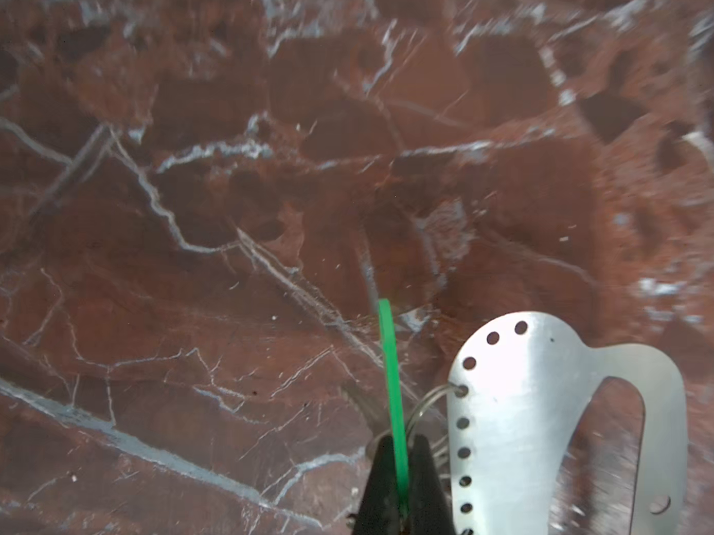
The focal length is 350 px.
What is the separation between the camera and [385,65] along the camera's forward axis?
0.16 metres

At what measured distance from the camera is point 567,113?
0.15 metres

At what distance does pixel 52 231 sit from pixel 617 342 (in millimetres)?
272

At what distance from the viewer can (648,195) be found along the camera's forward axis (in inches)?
5.61

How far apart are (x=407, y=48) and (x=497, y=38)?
0.04 metres

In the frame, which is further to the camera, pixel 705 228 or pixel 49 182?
pixel 49 182

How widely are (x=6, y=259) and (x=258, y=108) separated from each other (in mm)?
139

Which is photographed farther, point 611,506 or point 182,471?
point 182,471

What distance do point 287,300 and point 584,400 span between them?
14.3 centimetres

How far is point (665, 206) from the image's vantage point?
0.464 feet

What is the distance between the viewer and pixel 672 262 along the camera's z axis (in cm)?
14.1

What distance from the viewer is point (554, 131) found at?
0.491 ft

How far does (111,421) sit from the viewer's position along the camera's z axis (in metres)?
0.18

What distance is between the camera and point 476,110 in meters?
0.16

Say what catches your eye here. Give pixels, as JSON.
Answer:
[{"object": "keyring", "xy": [517, 416]}, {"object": "green tag", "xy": [390, 368]}]

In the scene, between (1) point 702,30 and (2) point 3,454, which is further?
(2) point 3,454

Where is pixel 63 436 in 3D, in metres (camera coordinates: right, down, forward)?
(-0.136, 0.074, 0.187)

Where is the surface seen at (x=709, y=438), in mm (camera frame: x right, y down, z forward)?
(161, 73, 138)
